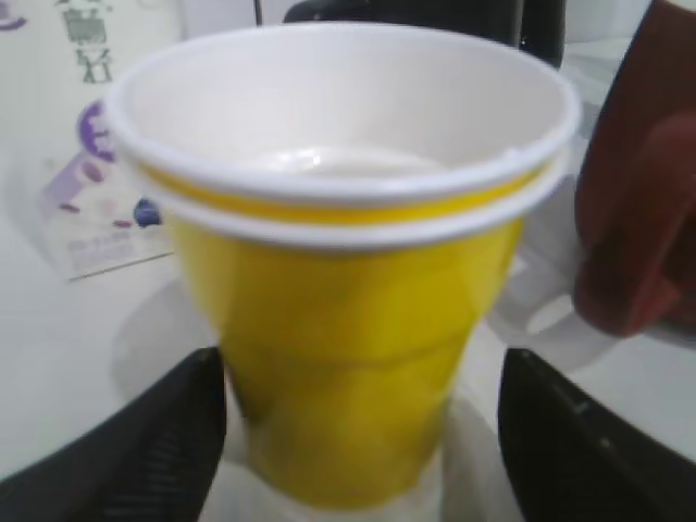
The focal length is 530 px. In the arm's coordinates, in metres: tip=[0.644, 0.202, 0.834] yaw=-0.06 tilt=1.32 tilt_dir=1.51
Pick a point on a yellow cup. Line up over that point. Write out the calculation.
Yellow cup: at (344, 288)
Spot straight below the gripper: (358, 424)
Offset right in the picture ~ -0.002 m
Offset up in the picture ~ -0.029 m (as if seen from straight overhead; perspective puts the point's pixel above the landing spot)
Picture right, in the arm's axes = (cos(yaw), sin(yaw)) = (cos(-0.06), sin(-0.06)) = (0.998, -0.060)
Picture up, in the arm's axes = (-sin(yaw), cos(yaw)) = (0.060, 0.998)
Move = offset right * picture right + offset up * picture up = -0.002 * (0.998, -0.060) + (-0.029) * (0.060, 0.998) = (-0.004, -0.029) m
New position = tip + move = (0.644, 0.202) + (-0.004, -0.029) = (0.640, 0.173) m
Length of the move = sqrt((-0.004)**2 + (-0.029)**2) = 0.029 m
Lined up to begin with (within 0.02 m)? 0.029 >= 0.02, so no
